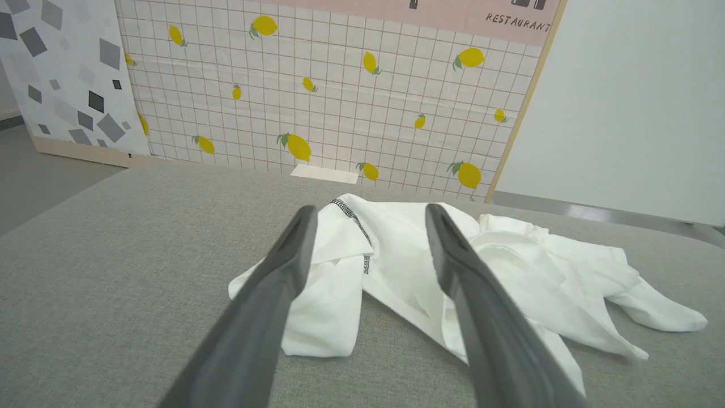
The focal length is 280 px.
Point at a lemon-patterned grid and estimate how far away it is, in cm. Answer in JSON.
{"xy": [351, 108], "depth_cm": 89.3}
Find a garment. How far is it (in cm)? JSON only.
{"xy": [557, 272], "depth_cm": 26.7}
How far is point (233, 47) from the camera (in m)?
0.84
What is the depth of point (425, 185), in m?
0.99
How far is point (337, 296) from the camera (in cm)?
22.1
